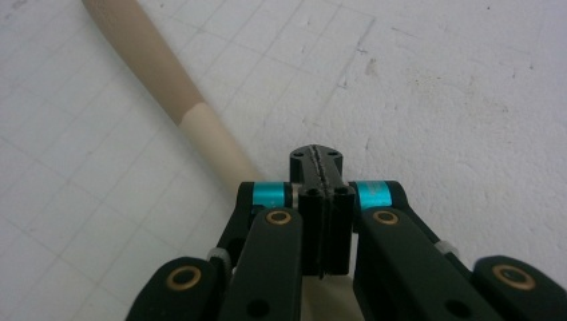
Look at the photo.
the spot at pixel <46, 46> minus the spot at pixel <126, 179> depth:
31 mm
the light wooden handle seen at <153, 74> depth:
133 mm
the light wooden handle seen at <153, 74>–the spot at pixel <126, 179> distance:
50 mm
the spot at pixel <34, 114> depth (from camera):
135 mm
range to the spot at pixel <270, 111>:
130 mm
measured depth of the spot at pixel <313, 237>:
74 mm
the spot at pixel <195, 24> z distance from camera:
153 mm
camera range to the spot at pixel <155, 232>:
111 mm
